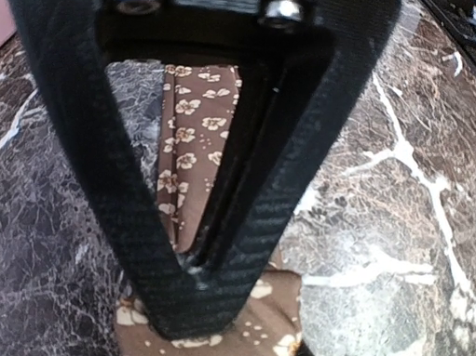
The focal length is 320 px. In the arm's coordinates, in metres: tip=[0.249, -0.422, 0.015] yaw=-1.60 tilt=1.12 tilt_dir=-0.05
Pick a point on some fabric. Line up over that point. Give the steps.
Fabric: pixel (259, 346)
Spot straight below the gripper: (223, 325)
Gap right in the picture ≈ 0.006 m
Gap up in the picture ≈ -0.011 m
Picture right, in the arm's axes = (cos(yaw), sin(yaw)) = (cos(-1.60), sin(-1.60)) = (-0.029, -1.000)
Picture up, in the arm's axes = (-sin(yaw), cos(yaw)) = (1.000, -0.029)
Move = gap right × picture right + gap up × picture up = 0.006 × (-0.029, -1.000) + (-0.011) × (1.000, -0.029) = (-0.011, -0.006) m
Goal = tip + move = (0.249, -0.422) + (-0.011, -0.006) = (0.238, -0.428) m
Length of the move = √((-0.011)² + (-0.006)²) = 0.013 m
Lined up to begin with (within 0.02 m)? 0.013 < 0.02, so yes
